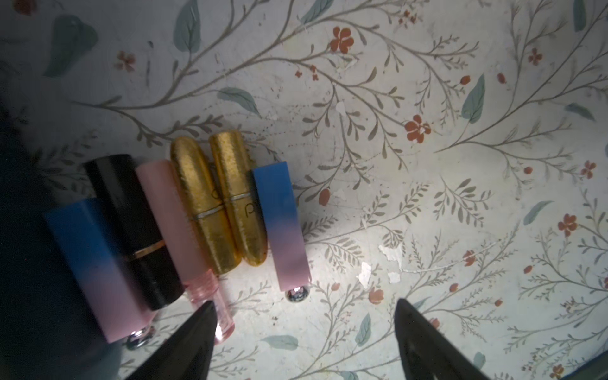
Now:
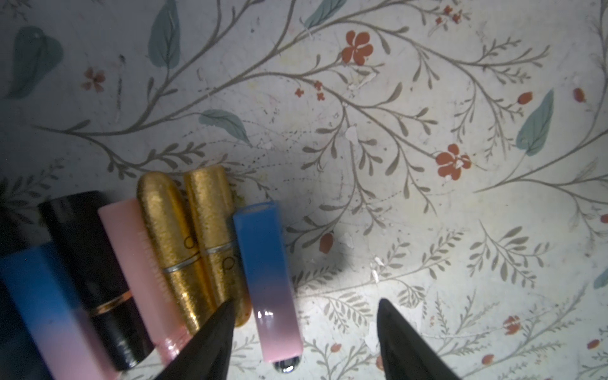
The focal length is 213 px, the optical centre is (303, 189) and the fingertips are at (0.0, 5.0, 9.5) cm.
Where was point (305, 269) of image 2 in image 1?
[308, 220]
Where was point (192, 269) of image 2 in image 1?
[217, 217]
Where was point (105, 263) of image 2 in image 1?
[142, 215]
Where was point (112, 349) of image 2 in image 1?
[148, 290]
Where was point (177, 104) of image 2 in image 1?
[198, 82]
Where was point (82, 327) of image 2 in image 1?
[122, 271]
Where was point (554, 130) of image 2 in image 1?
[487, 104]
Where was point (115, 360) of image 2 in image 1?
[151, 301]
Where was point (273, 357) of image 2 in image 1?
[288, 287]
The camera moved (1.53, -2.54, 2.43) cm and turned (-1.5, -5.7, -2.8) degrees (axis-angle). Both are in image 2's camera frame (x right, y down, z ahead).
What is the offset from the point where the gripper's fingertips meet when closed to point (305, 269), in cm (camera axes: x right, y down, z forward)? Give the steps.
Match in image 1: (308, 220)
Lens distortion: small
With the camera's turn undone = (308, 220) rotated by (1.5, 5.7, 2.8) degrees = (328, 215)
Disparity in y = 215 - 269 = -54 px
Pixels from centre = 215 - 189 = 26 px
Depth = (focal length · move down - pixels from centre · move ahead) / disparity = (213 · (-2.54) - 26 · 2.43) / (-54) = (-541.02 - 63.18) / (-54) = -604.2 / (-54) = 11.2 cm
Right of the camera ≈ 0.1 cm
Down from the camera ≈ 3.9 cm
From the fingertips = (right, down, depth) - fingertips = (0.1, 3.9, 11.2) - (0.0, 5.0, 9.5) = (0.1, -1.1, 1.7) cm
Would closing now pinch that exact spot? no
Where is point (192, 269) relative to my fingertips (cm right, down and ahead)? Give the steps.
Match in image 1: (217, 217)
Lens distortion: small
With the camera's turn undone = (217, 217) rotated by (1.5, 5.7, 2.8) degrees = (240, 207)
Disparity in y = 207 - 269 = -62 px
Pixels from centre = 207 - 189 = 18 px
Depth = (focal length · move down - pixels from centre · move ahead) / disparity = (213 · (-2.54) - 18 · 2.43) / (-62) = (-541.02 - 43.74) / (-62) = -584.76 / (-62) = 9.4 cm
Right of the camera ≈ -4.9 cm
Down from the camera ≈ 3.3 cm
From the fingertips = (right, down, depth) - fingertips = (-4.9, 3.3, 9.4) - (0.0, 5.0, 9.5) = (-4.9, -1.7, -0.1) cm
Would closing now pinch that exact spot? maybe
